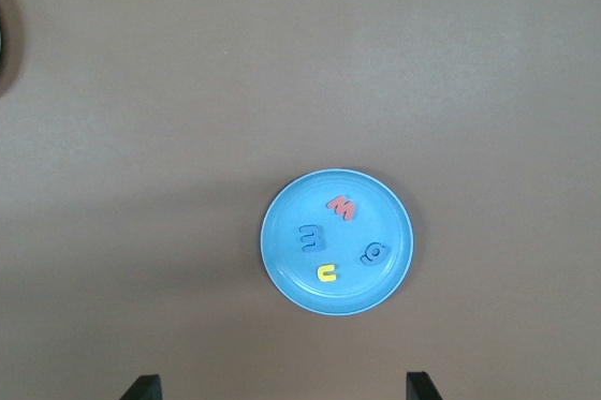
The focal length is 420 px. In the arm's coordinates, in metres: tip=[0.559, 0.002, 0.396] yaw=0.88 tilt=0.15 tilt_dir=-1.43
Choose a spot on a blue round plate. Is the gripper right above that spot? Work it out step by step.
Blue round plate: pixel (337, 231)
Spot straight below the gripper: (332, 204)
Gap right in the image ≈ 0.007 m
Gap up in the image ≈ -0.036 m
Image right, in the arm's axes = (cos(yaw), sin(yaw)) = (cos(0.88), sin(0.88)) = (0.637, 0.771)
Image up, in the arm's axes = (-sin(yaw), cos(yaw)) = (-0.771, 0.637)
Move = gap right · image right + gap up · image up = 0.007 · (0.637, 0.771) + (-0.036) · (-0.771, 0.637) = (0.032, -0.018) m
Goal = tip + move = (0.559, 0.002) + (0.032, -0.018) = (0.591, -0.016) m
Length of the move = √(0.032² + (-0.018)²) = 0.037 m
Lined up (within 0.02 m)? 0.037 ≥ 0.02, so no
